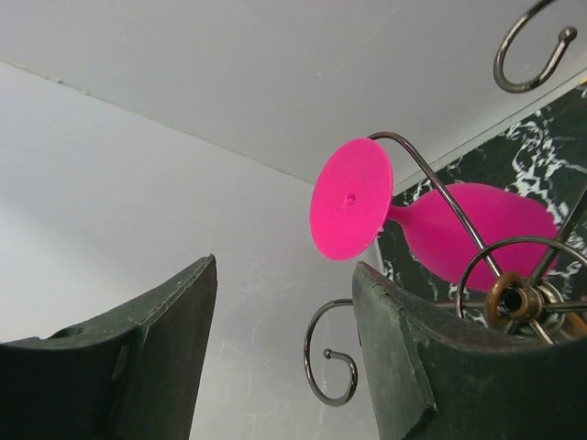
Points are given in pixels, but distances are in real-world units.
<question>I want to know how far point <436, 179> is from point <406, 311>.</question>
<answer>Best guess: 0.116 m.</answer>
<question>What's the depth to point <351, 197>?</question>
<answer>I'd say 0.215 m.</answer>
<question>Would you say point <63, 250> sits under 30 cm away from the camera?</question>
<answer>No.</answer>
